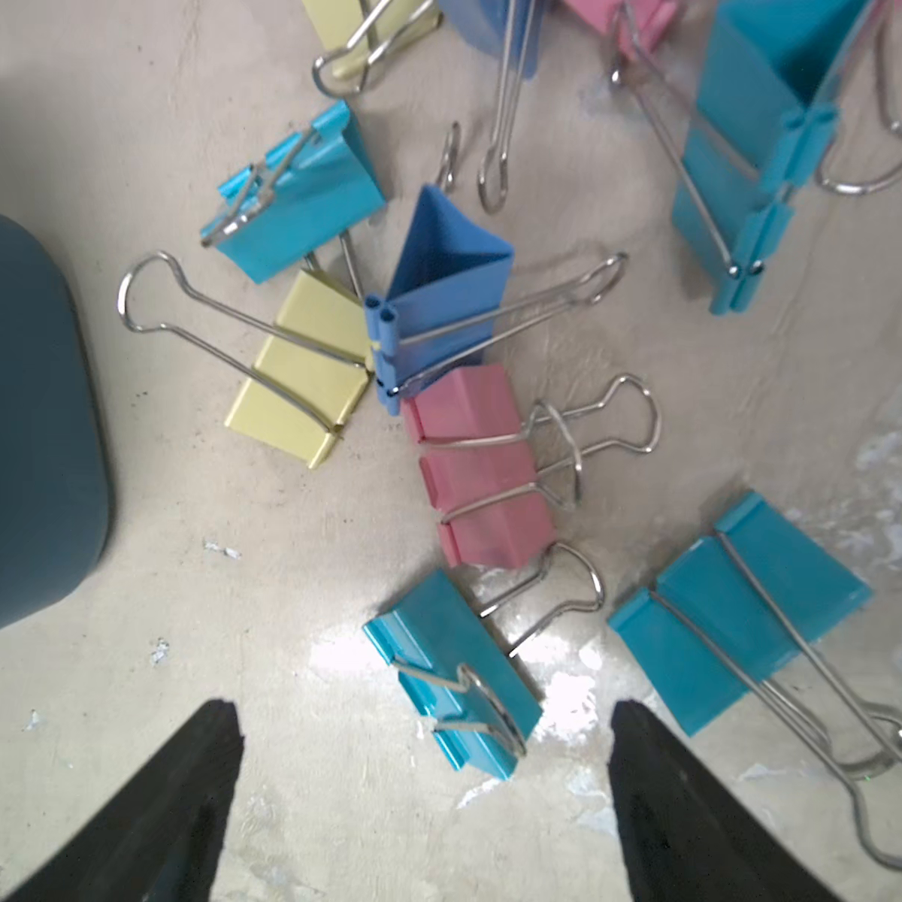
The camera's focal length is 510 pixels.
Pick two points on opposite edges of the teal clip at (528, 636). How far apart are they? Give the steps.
Real size: about 7.0 cm
Edge pixels: (416, 710), (604, 588)
Size in pixels = sqrt((604 - 416)^2 + (710 - 588)^2) = 224 px
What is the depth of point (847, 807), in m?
0.134
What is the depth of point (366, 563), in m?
0.170
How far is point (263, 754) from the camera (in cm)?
18.7
